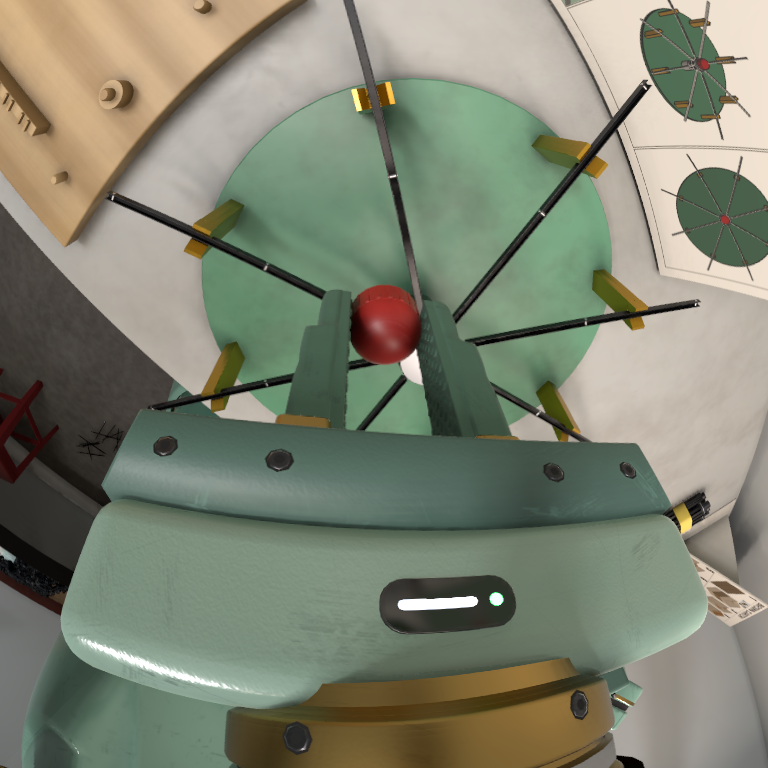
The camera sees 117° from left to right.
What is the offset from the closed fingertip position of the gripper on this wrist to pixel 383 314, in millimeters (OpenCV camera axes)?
(0, 3, -19)

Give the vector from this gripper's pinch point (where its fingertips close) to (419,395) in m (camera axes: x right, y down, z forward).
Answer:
(0.028, 0.036, 0.151)

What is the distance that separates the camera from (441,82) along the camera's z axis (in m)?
0.16

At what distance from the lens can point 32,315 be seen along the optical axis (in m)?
1.04

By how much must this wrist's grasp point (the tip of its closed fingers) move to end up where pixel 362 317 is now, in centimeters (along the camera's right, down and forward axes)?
(-0.8, 0.3, -1.7)

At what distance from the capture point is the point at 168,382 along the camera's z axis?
1294 millimetres

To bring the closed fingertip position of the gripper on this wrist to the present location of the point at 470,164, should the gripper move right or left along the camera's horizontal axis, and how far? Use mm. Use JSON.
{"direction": "right", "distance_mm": 50}

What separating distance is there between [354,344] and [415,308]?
0.089 ft

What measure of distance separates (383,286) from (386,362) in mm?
30

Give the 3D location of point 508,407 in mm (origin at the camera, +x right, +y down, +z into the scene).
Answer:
(108, 20, 315)

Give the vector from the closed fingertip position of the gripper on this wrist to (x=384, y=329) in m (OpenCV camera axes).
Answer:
(0.000, 0.008, -0.018)

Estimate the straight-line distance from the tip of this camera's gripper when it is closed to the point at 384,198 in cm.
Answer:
9.7

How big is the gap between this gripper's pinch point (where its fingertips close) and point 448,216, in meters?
0.10

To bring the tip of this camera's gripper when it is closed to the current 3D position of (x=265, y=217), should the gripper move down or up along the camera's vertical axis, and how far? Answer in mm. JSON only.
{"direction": "up", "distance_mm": 74}

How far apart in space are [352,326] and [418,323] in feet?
0.08

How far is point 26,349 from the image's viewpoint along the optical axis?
1134mm

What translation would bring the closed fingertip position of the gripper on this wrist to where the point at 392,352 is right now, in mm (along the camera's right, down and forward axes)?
(3, 16, -13)

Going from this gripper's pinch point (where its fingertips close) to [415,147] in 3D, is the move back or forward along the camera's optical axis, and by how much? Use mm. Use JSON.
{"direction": "forward", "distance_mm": 33}

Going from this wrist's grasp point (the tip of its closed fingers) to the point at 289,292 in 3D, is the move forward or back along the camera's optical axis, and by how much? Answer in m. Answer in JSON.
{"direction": "forward", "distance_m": 0.089}

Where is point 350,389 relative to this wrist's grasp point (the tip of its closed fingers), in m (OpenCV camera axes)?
(-0.026, 0.031, 0.144)
